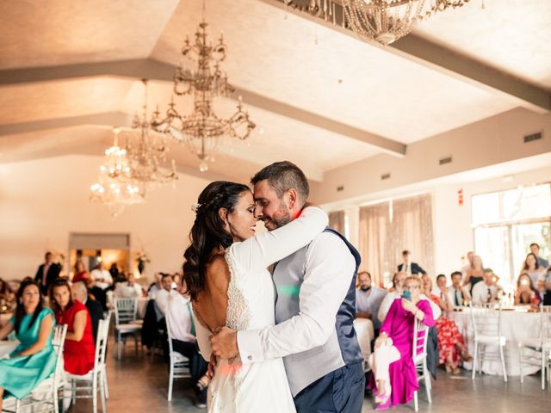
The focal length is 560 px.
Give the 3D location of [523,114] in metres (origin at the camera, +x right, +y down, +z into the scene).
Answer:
(3.91, -1.45, 8.89)

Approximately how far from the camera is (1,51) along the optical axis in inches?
299

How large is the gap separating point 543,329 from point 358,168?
7.38 m

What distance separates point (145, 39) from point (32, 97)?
8.51 feet

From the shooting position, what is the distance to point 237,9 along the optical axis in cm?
731

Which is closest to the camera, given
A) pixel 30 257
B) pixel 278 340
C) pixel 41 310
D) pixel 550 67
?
pixel 278 340

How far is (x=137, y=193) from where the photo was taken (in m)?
13.4

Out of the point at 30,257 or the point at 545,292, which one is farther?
the point at 30,257

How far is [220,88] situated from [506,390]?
4754 mm

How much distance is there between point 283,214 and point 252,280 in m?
0.27

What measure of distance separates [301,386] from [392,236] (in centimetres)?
1235

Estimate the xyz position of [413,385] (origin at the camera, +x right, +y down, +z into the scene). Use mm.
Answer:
(1289, 1675, 5250)

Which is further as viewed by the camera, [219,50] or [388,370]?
[219,50]

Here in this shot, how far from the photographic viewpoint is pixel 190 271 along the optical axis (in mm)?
1787

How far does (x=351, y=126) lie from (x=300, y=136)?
1397 mm

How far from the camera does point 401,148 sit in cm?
1164

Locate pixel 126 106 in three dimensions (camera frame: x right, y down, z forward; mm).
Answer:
(-3413, -2305, 12930)

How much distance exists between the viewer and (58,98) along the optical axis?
10.5 meters

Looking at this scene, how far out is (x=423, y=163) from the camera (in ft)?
36.6

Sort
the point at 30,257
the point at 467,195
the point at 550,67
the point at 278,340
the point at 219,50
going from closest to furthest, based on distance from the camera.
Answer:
the point at 278,340 → the point at 219,50 → the point at 550,67 → the point at 467,195 → the point at 30,257

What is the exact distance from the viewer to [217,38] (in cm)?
819

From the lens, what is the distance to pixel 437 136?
35.1ft

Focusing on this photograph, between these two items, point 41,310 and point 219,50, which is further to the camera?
point 219,50
